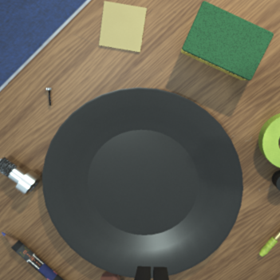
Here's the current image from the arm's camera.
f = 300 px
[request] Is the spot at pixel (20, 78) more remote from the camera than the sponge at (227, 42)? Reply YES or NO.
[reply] YES
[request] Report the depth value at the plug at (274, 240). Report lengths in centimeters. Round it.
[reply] 40 centimeters
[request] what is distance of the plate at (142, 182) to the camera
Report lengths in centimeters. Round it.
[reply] 40 centimeters
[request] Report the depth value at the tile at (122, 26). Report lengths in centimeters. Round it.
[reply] 37 centimeters
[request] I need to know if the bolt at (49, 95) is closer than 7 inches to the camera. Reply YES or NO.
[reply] NO
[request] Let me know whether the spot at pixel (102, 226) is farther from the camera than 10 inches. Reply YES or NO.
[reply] YES
